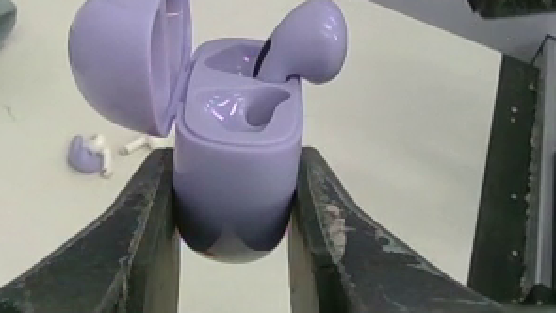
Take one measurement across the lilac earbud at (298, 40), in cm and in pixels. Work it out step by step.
Physical span ≈ 1.3 cm
Opposite edges: (269, 39), (345, 42)
Span in pixels = √((345 - 269)² + (42 - 39)²) = 76 px
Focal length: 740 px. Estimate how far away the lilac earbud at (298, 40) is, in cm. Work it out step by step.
Depth = focal length · physical span / span in pixels = 740 · 1.3 / 76 = 12.7 cm
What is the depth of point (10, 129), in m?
0.464
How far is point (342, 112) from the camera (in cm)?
56.9
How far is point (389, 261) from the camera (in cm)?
9.0
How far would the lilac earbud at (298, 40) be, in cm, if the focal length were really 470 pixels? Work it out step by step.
Depth = focal length · physical span / span in pixels = 470 · 1.3 / 76 = 8.0 cm
